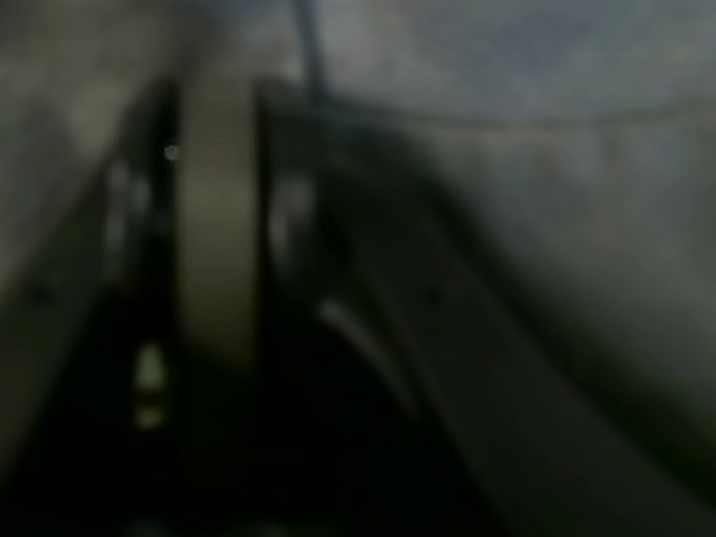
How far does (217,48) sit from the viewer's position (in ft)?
0.396

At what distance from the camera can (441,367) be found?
76mm

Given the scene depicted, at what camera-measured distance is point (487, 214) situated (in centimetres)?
11.8

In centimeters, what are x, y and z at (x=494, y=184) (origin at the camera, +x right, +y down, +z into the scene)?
(1.6, -1.0, 11.8)

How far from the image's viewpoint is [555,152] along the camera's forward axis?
119mm

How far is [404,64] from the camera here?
120 mm

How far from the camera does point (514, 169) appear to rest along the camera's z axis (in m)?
0.119

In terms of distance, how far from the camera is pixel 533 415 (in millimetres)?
73

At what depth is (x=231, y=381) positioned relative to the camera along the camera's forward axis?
97mm

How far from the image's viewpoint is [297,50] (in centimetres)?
12.0
